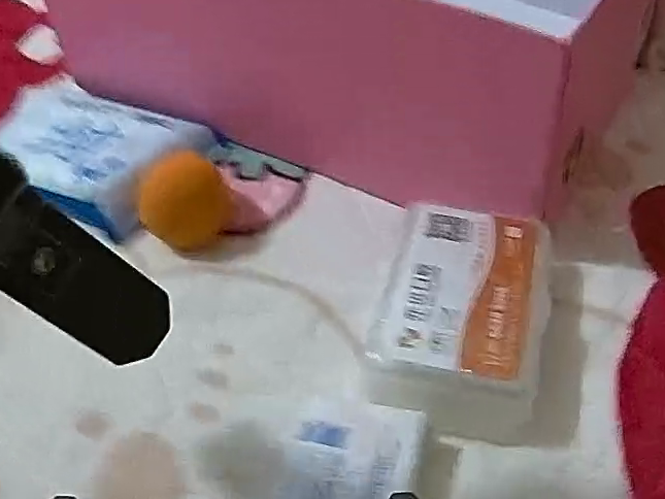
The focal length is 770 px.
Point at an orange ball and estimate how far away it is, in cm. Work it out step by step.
Pixel: (186, 203)
Edge pixels: (147, 172), (224, 228)
Size in pixels = √((224 − 147)² + (228 − 172)²) = 95 px
Physical size ≈ 4.1 cm
Depth = focal length × physical size ÷ size in pixels = 770 × 4.1 ÷ 95 = 33.2 cm
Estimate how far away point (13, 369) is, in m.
0.304
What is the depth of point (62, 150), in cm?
37.3
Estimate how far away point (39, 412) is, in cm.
28.8
